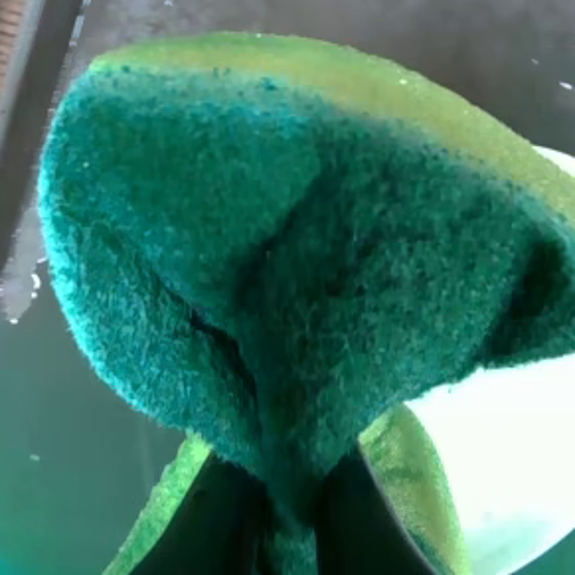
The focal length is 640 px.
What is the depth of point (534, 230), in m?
0.071
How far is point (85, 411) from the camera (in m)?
0.213
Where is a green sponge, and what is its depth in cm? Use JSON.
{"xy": [327, 247], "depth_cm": 7.1}
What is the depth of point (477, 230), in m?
0.071
